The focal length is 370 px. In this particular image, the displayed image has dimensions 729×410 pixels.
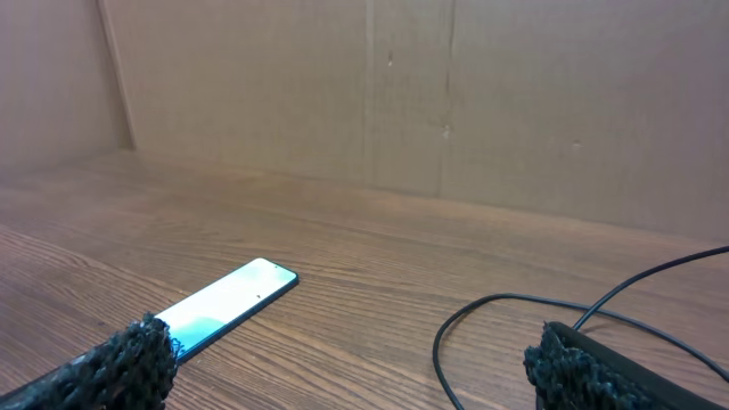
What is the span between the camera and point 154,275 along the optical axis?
45.6 centimetres

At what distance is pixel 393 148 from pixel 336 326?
1.243 ft

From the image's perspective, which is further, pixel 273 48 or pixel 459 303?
pixel 273 48

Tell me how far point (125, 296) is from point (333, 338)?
25.1 cm

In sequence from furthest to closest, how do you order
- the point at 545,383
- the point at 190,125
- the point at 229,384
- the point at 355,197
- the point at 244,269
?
1. the point at 190,125
2. the point at 355,197
3. the point at 244,269
4. the point at 229,384
5. the point at 545,383

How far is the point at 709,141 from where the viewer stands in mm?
465

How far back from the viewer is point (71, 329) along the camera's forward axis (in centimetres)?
37.1

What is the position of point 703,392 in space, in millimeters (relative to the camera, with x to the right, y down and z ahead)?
(269, 148, 288)

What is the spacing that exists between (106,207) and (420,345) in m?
0.609

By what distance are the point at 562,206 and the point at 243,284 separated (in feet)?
1.568

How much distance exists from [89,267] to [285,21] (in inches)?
19.98

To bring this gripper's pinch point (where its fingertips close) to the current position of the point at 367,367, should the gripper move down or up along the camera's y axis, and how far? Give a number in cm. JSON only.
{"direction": "down", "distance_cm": 10.7}

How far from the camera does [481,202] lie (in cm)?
62.4

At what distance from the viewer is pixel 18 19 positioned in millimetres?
806

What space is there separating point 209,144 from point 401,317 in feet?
2.239

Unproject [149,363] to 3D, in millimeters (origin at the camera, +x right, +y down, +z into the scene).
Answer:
(-47, 36, 82)

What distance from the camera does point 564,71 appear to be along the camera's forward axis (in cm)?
50.8

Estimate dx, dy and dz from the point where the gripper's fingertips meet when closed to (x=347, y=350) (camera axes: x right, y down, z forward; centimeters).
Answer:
(-1.2, 9.9, 24.2)

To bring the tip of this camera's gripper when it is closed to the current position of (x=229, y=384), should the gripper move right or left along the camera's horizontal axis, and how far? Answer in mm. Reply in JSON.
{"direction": "left", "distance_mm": 110}

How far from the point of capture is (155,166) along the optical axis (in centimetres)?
86.2

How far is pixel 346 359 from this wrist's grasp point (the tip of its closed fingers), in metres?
0.255

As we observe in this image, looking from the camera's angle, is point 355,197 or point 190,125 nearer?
point 355,197

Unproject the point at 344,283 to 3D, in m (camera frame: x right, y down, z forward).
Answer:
(-0.019, 0.093, 0.430)

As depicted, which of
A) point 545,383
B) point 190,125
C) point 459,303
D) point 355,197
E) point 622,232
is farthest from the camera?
point 190,125

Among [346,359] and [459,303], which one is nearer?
[346,359]

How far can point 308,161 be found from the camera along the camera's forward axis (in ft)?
2.478

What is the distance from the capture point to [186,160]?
903 millimetres
